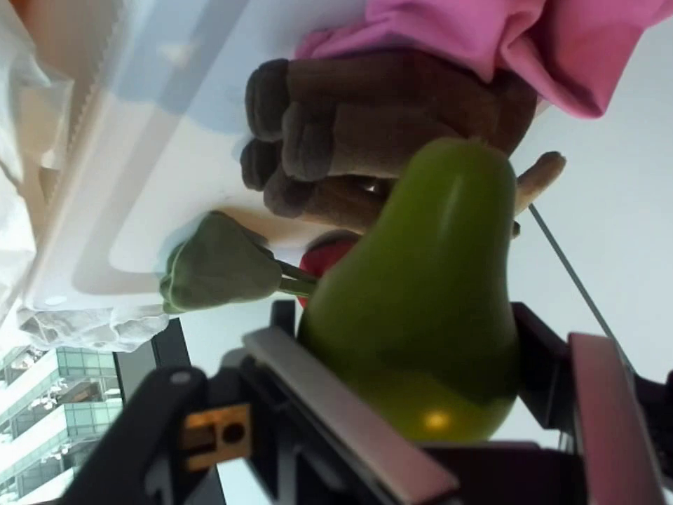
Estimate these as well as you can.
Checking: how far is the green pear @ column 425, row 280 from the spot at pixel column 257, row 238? roughly 26.0 cm
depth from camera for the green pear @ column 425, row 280 roughly 13.1 cm
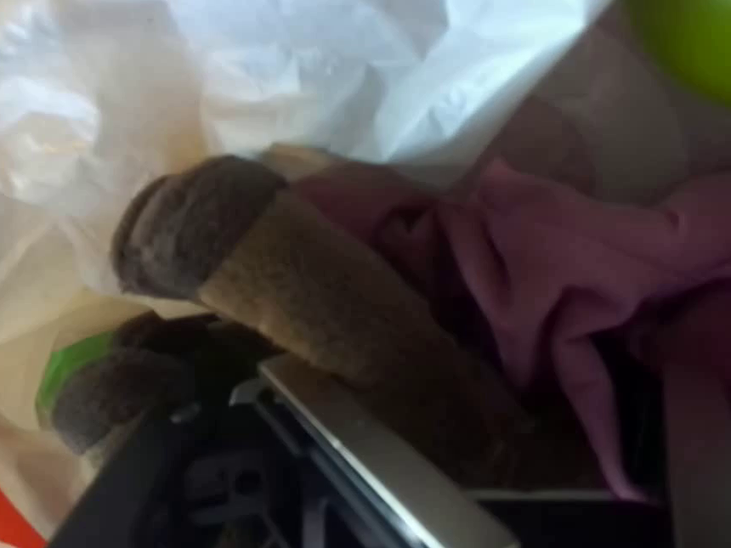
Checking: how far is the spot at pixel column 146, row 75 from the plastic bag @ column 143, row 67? roughly 0.2 cm
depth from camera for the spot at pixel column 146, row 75 roughly 14.9 cm
